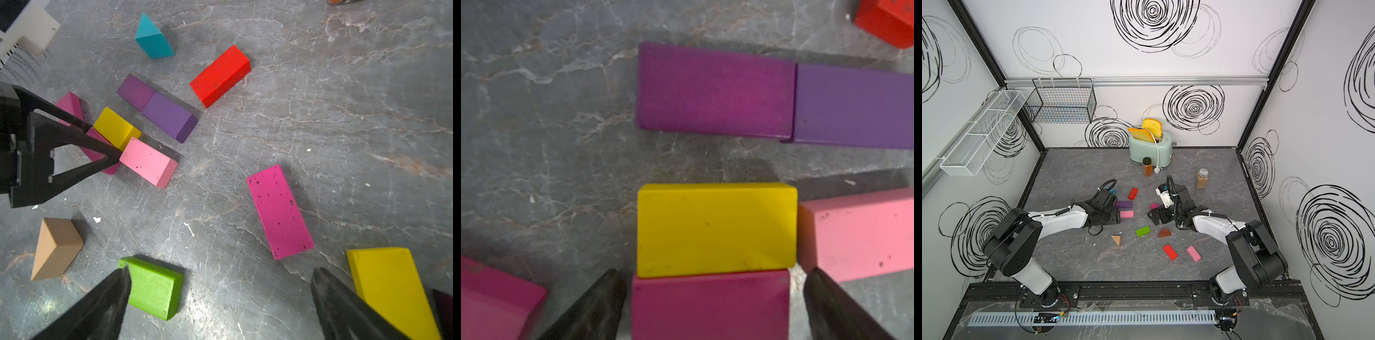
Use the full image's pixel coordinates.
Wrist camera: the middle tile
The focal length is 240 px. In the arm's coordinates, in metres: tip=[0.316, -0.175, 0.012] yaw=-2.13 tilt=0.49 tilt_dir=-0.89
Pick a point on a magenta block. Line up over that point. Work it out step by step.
Magenta block: at (709, 312)
Spot straight below the gripper: (712, 279)
Error right in the image ~ -0.002 m
Error up in the image ~ -0.008 m
Image right, in the arm's axes = (cos(yaw), sin(yaw)) = (cos(-2.13), sin(-2.13)) = (-0.531, -0.848)
Image up, in the arm's axes = (-sin(yaw), cos(yaw)) = (0.848, -0.531)
Move = error right * image right + error up * image up = -0.002 * (-0.531, -0.848) + (-0.008) * (0.848, -0.531) = (-0.006, 0.006) m
Goal = tip + move = (0.316, -0.175) + (-0.006, 0.006) = (0.310, -0.169) m
Distance to move = sqrt((-0.006)**2 + 0.006**2) = 0.008 m
Lined up before moving (within 0.02 m)? 0.008 < 0.02, so yes
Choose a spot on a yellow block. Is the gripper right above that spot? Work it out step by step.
Yellow block: at (716, 229)
Spot straight below the gripper: (712, 279)
Error right in the image ~ 0.001 m
Error up in the image ~ 0.021 m
Image right, in the arm's axes = (cos(yaw), sin(yaw)) = (cos(-2.13), sin(-2.13)) = (-0.531, -0.848)
Image up, in the arm's axes = (-sin(yaw), cos(yaw)) = (0.848, -0.531)
Move = error right * image right + error up * image up = 0.001 * (-0.531, -0.848) + 0.021 * (0.848, -0.531) = (0.017, -0.012) m
Goal = tip + move = (0.316, -0.175) + (0.017, -0.012) = (0.333, -0.187) m
Distance to move = sqrt(0.017**2 + (-0.012)**2) = 0.021 m
Lined up (within 0.02 m)? 0.021 >= 0.02, so no
